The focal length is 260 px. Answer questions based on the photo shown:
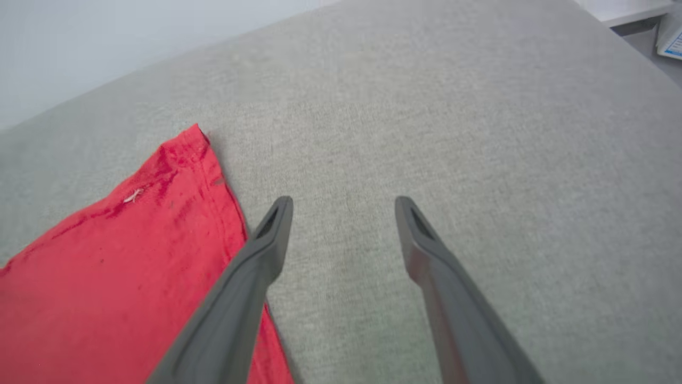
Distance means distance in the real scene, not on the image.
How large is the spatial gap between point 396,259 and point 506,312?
6.2cm

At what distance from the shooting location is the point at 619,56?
0.196 m

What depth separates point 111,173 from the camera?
24.3cm

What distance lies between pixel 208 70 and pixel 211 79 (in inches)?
1.05

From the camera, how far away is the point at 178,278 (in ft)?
0.564

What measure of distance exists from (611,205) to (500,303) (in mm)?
91

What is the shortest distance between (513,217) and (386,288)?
8.6 cm

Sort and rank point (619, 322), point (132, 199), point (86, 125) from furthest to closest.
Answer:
point (86, 125) → point (132, 199) → point (619, 322)

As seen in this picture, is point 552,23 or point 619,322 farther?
point 552,23

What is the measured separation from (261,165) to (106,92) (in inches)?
12.90

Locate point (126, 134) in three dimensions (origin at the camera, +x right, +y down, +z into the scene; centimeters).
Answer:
(-22.8, -5.8, 27.2)

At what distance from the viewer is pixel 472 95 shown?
20.0cm

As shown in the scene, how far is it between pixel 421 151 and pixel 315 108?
9.8 cm

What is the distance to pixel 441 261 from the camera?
0.075m

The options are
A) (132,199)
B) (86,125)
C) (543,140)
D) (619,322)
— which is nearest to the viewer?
(619,322)

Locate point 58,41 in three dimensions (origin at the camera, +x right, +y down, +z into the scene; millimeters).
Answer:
(-539, -282, 463)

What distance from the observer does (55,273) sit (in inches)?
7.80

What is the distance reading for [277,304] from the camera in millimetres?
157

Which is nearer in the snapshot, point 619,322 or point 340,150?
point 619,322

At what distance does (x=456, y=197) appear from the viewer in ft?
0.540

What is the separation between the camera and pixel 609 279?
0.130 meters

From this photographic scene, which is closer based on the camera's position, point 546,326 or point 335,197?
point 546,326

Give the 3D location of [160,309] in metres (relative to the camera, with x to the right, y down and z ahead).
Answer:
(-0.117, 0.078, 0.166)
